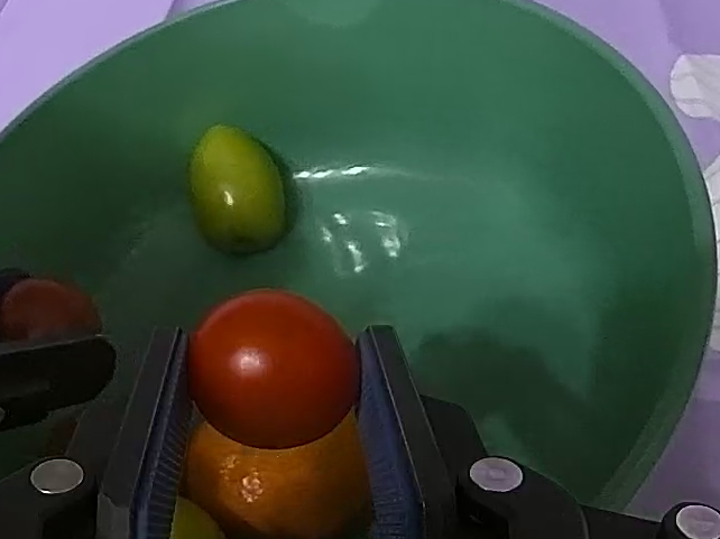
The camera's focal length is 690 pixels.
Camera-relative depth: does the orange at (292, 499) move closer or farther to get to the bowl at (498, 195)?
Farther
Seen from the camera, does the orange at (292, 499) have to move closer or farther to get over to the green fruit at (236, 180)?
Farther
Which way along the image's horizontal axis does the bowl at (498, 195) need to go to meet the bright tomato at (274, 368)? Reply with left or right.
Left
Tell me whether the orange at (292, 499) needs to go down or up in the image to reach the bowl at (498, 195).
Up
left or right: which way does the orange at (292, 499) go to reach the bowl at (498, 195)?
Right
